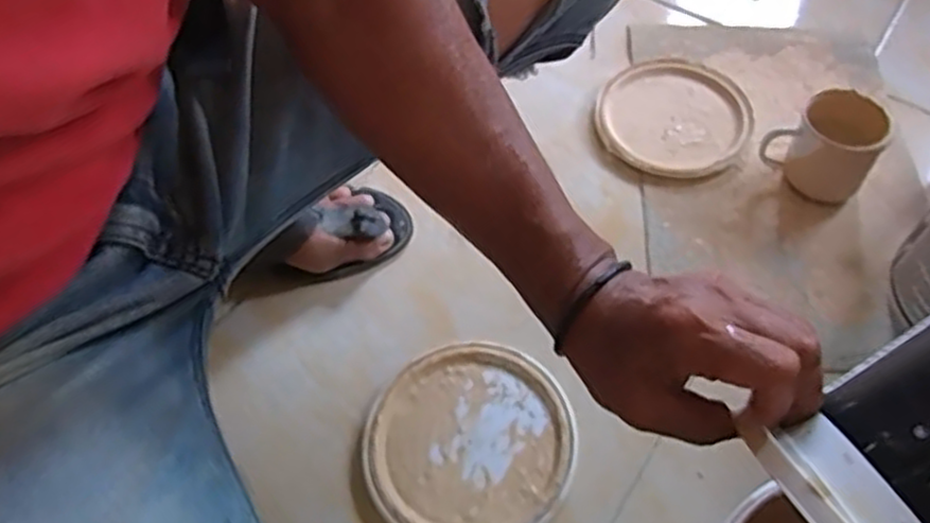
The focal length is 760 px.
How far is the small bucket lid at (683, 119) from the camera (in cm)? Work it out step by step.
Opposite edges: (592, 118), (754, 118)
Physical size ≈ 18.8 cm
Size in pixels = 754 - 592 = 162 px
Distance = focal length · physical size / size in pixels = 760 · 18.8 / 162 = 88.2 cm
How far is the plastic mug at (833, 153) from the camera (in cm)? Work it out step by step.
Opposite edges: (873, 99), (791, 188)
Physical size ≈ 12.8 cm
Size in pixels = √((873 - 791)² + (188 - 99)²) = 121 px
Distance = focal length · physical size / size in pixels = 760 · 12.8 / 121 = 80.4 cm
